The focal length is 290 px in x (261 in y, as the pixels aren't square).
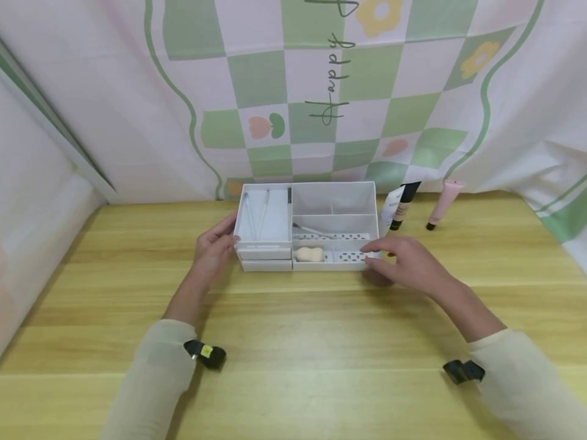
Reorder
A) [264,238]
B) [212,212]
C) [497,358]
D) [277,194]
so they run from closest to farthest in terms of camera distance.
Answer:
[497,358] → [264,238] → [277,194] → [212,212]

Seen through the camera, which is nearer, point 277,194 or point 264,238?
point 264,238

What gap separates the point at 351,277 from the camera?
0.540 m

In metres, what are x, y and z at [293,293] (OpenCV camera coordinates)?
(-0.001, 0.147, 0.526)

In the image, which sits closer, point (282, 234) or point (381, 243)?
point (381, 243)

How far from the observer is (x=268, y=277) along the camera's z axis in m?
0.554

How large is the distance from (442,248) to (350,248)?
185 millimetres

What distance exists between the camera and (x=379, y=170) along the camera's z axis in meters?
0.642

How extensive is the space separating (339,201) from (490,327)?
0.345 metres

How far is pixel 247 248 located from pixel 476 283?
411mm

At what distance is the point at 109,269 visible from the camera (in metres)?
0.566

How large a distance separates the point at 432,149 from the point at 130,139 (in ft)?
1.904

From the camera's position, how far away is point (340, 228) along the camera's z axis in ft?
2.036

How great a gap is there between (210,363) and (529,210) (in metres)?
0.718

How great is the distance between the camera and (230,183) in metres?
0.654

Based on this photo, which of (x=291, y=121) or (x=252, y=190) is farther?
(x=252, y=190)

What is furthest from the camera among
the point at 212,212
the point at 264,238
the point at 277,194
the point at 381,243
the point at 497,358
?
the point at 212,212

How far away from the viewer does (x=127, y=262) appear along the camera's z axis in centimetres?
58.0

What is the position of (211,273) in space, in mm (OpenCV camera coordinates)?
(-128, 93, 454)

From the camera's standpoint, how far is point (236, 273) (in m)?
0.563

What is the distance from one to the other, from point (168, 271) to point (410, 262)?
0.436 metres

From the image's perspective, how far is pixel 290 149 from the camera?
0.566 meters

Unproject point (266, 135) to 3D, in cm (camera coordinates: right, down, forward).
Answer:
(-5.0, -17.3, 53.8)
